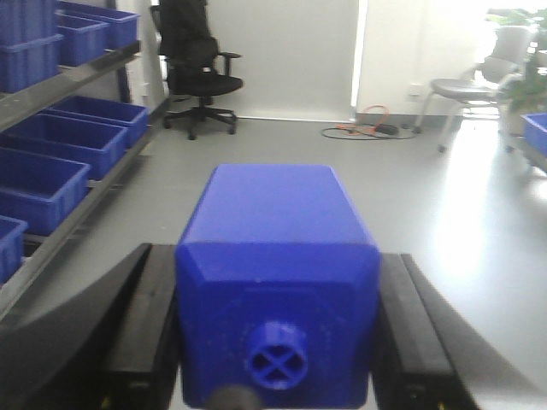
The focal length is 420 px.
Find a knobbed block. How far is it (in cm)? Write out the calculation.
Position in the image: (278, 299)
Edge pixels: (177, 287), (378, 287)
Apparent span = 378 - 177 = 201 px
True span ≈ 4.3 cm
Distance = focal length · true span / apparent span = 420 · 4.3 / 201 = 9.0 cm
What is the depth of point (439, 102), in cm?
339.0
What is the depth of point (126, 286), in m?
0.091
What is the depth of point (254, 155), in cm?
289.2
